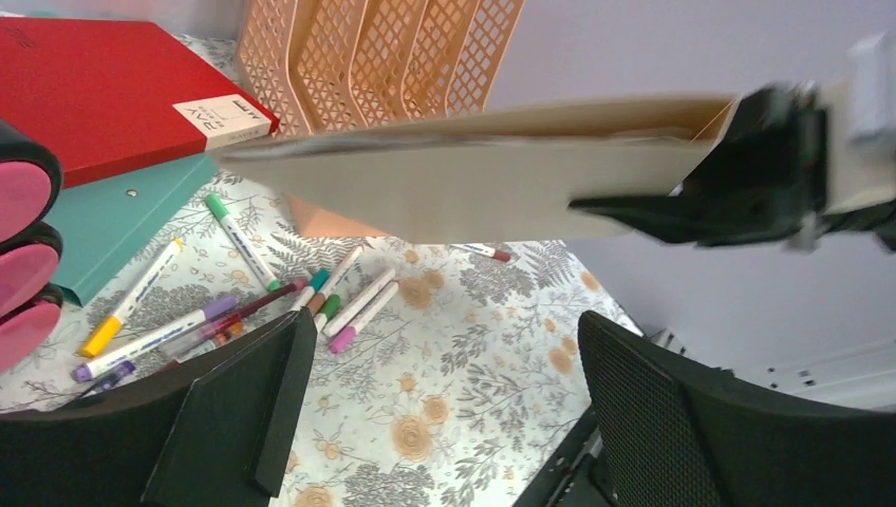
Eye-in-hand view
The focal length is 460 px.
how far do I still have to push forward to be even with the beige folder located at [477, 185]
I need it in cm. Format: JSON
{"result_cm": 11.1}
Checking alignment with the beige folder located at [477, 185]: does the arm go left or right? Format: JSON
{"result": "right"}
